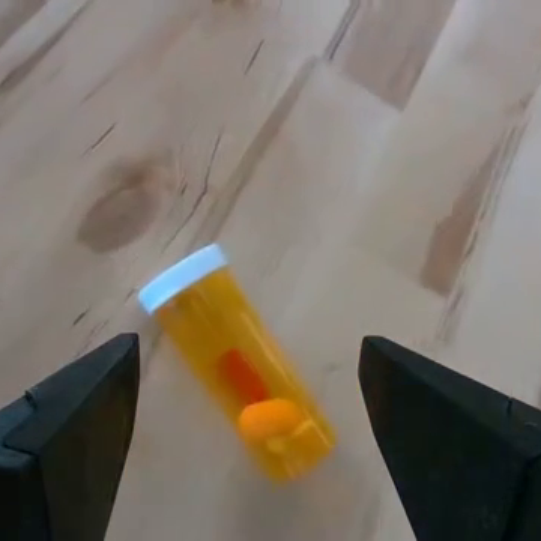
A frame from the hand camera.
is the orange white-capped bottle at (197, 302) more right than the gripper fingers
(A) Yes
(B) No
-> B
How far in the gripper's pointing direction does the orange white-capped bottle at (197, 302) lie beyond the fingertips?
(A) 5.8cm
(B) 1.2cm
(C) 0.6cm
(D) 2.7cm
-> D
